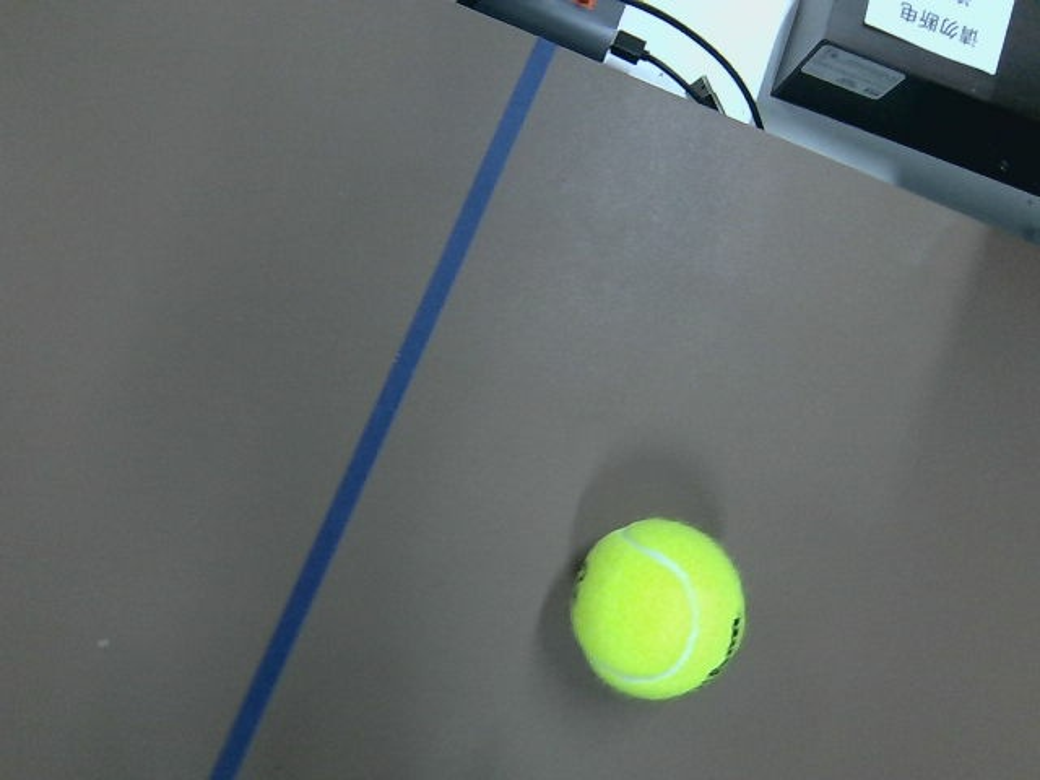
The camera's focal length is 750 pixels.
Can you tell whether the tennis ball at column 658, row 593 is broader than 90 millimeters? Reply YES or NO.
NO

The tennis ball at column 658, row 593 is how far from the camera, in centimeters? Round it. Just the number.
29

